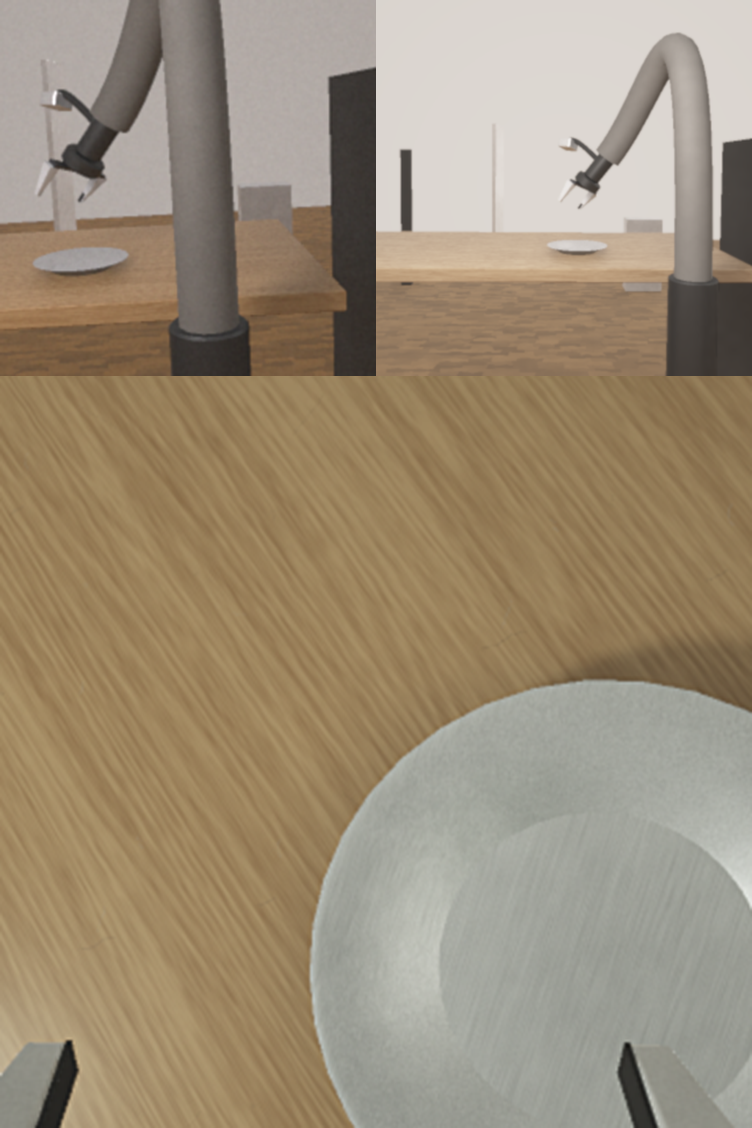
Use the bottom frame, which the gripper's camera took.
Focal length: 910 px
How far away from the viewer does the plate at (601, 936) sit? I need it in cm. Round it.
25 cm.
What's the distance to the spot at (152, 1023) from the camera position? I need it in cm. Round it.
It's roughly 28 cm from the lens.
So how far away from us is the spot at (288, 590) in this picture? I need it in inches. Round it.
11 in from the camera.
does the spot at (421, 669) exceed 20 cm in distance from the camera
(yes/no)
yes
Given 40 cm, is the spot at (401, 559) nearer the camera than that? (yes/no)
yes
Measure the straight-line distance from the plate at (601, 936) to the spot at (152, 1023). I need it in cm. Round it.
About 14 cm, straight-line.
